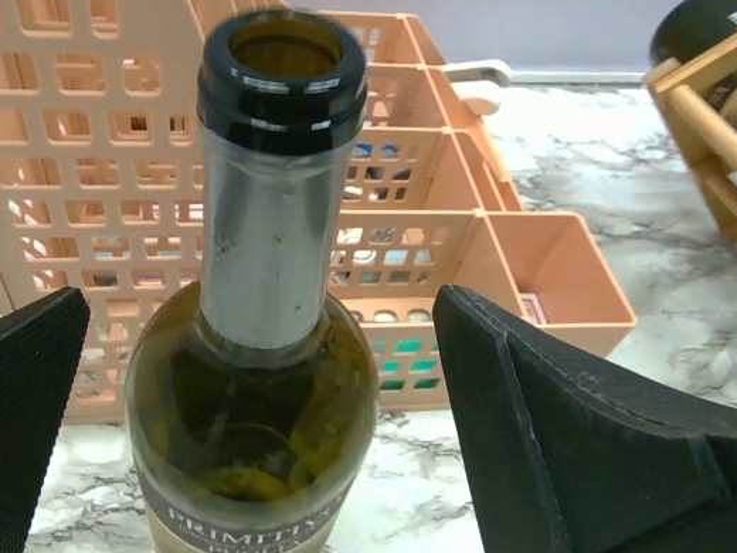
distance, fingertips to the bottle at <269, 200> (millimetres): 49
